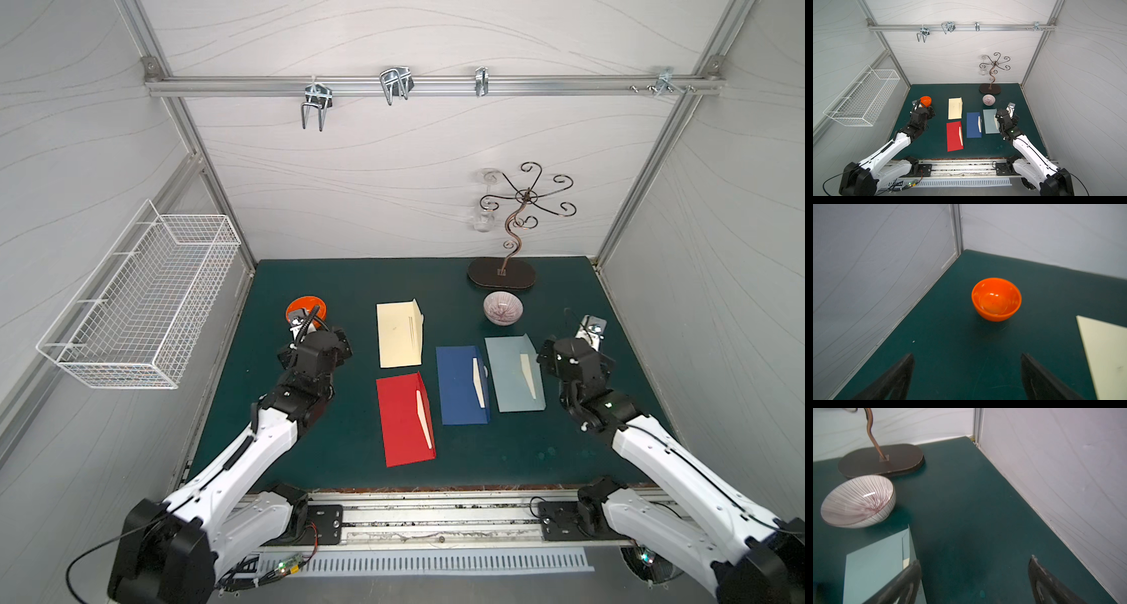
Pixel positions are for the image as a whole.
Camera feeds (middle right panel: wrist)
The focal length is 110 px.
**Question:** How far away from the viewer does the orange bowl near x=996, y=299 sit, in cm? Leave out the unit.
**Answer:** 30

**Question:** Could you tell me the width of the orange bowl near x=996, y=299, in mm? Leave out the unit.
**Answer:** 113

